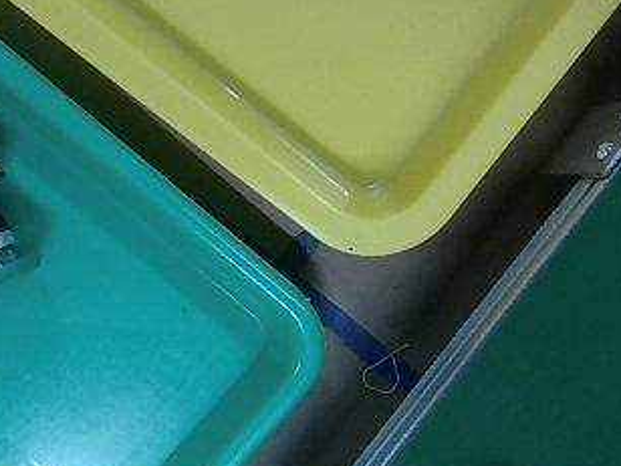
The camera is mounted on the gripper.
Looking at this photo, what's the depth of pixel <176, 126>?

0.339 metres

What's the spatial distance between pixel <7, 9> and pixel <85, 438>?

0.171 metres

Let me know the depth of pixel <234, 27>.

0.365 metres

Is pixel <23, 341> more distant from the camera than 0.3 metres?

yes

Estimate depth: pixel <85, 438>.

0.378 metres

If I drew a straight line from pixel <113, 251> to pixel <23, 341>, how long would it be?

0.051 metres

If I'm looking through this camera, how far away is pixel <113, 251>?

0.371 metres

